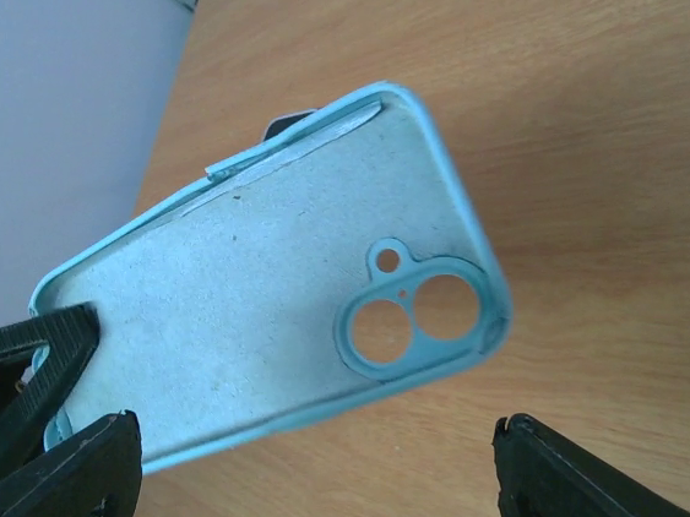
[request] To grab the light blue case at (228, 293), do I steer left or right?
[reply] Left
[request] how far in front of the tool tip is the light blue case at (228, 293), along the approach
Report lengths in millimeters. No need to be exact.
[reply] Approximately 51 millimetres
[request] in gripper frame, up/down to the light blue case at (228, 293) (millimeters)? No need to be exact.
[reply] Up: 6 millimetres
